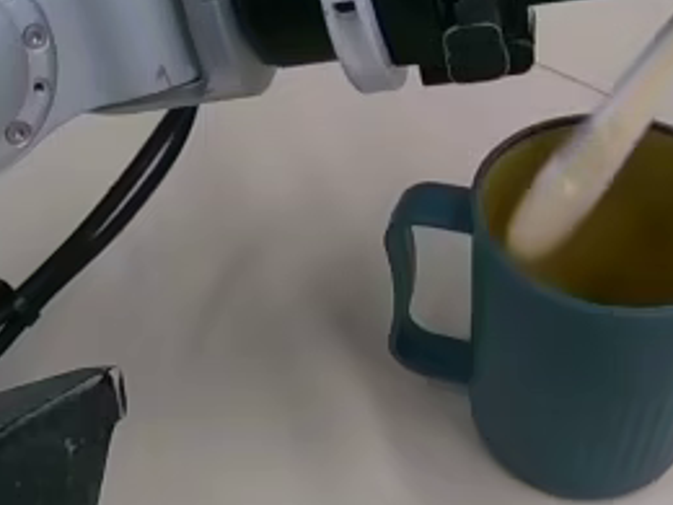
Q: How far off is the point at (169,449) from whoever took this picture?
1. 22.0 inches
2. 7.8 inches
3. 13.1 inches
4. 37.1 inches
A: 3
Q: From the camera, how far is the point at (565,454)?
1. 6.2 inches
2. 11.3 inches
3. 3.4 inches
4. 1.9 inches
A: 2
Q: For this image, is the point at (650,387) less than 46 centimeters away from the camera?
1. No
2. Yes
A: 2
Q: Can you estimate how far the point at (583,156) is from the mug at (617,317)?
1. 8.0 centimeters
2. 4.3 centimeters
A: 2
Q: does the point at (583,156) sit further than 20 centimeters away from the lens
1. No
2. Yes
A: 2
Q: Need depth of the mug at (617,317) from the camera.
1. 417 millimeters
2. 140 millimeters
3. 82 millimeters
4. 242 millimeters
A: 4
